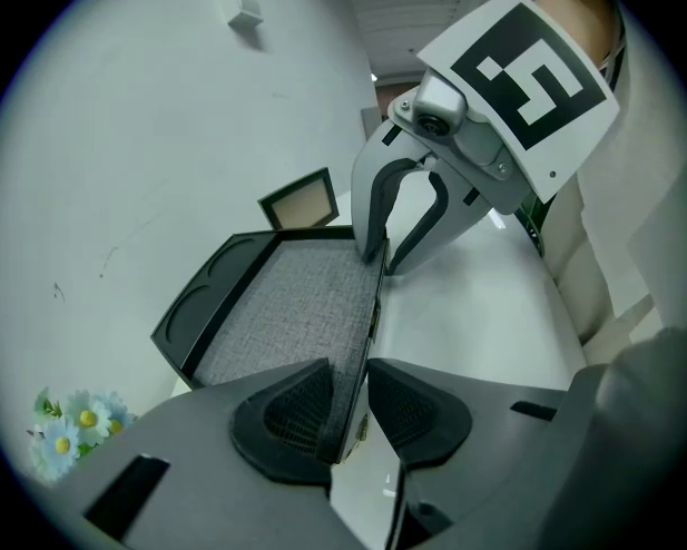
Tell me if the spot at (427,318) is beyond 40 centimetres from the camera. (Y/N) N
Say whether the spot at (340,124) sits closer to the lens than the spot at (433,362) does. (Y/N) N
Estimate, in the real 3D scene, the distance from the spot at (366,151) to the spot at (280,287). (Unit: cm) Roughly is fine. roughly 15 centimetres
